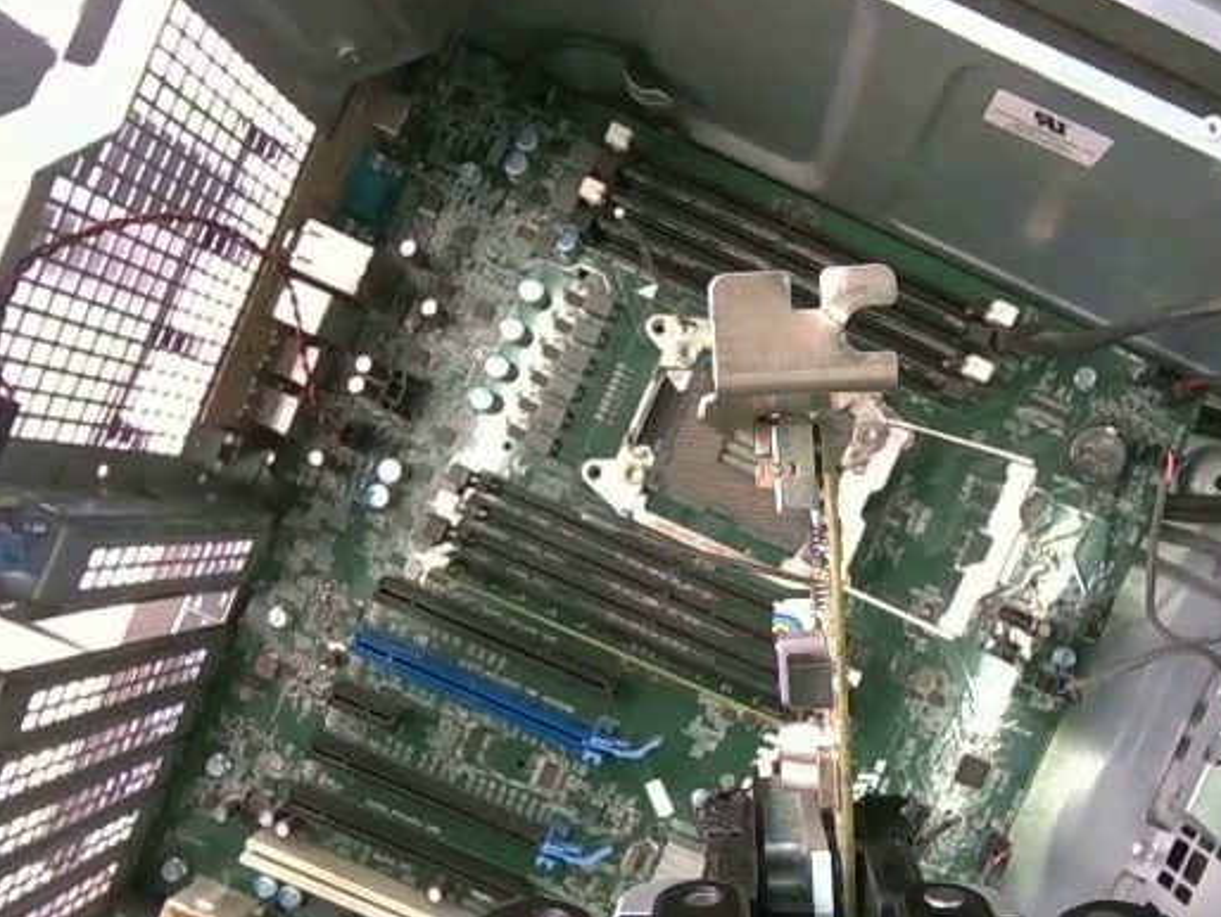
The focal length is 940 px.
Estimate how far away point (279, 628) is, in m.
0.33
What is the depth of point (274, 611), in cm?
33.1
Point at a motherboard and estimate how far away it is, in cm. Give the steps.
Pixel: (492, 685)
Opposite edges: (277, 452), (1032, 775)
Span in the image = sqrt((1032 - 277)^2 + (775 - 452)^2) = 821 px
True span ≈ 29.3 cm
Depth = focal length * true span / span in the image = 940 * 29.3 / 821 = 33.5 cm
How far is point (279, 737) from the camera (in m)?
0.33
